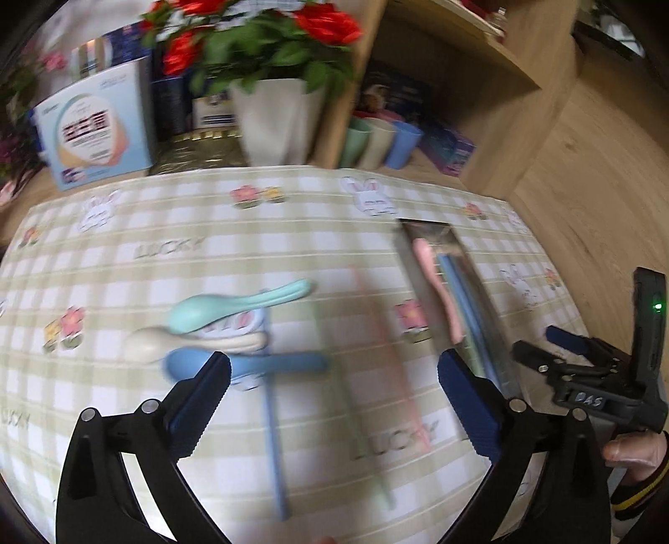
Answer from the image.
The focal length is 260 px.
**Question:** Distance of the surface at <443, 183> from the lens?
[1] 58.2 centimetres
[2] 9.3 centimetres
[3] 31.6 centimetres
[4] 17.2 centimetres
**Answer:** 1

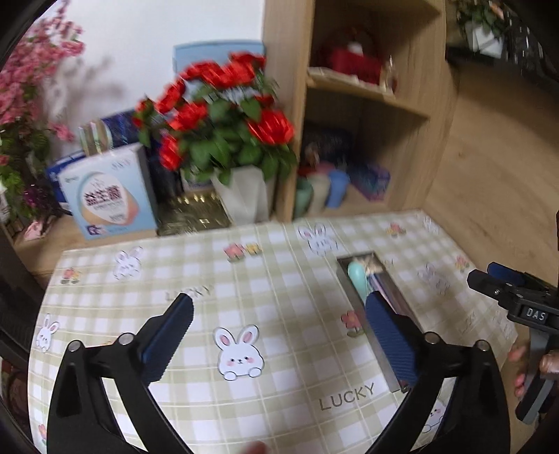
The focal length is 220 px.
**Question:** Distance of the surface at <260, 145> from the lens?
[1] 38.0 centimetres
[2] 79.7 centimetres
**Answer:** 1

